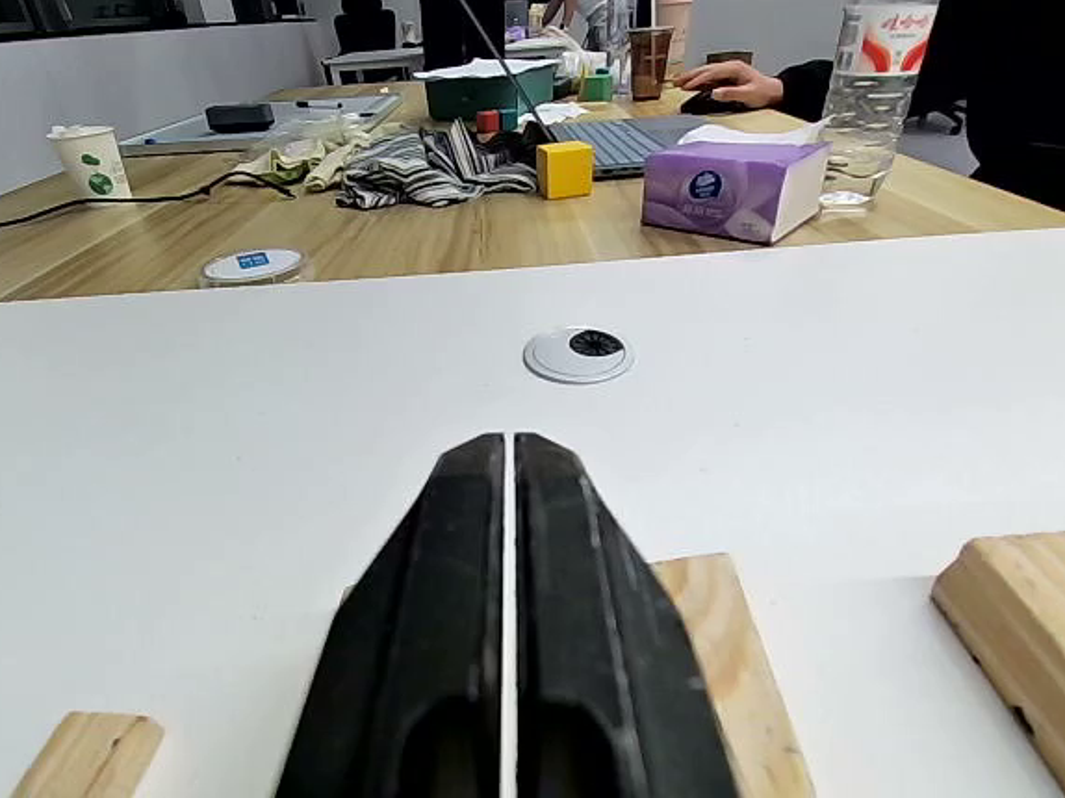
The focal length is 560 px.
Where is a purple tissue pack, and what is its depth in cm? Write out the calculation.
Location: (730, 190)
Edges: (735, 143), (735, 238)
Apparent size = 238 - 143 = 95 px
True size ≈ 7.2 cm
Distance = focal length × true size / apparent size = 560 × 7.2 / 95 = 42.4 cm
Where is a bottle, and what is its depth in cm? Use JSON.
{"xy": [891, 10], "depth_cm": 42.0}
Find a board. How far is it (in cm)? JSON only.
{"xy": [1002, 594], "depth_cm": 14.8}
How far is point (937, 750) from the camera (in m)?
0.140
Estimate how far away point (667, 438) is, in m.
0.249
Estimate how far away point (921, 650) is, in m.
0.162
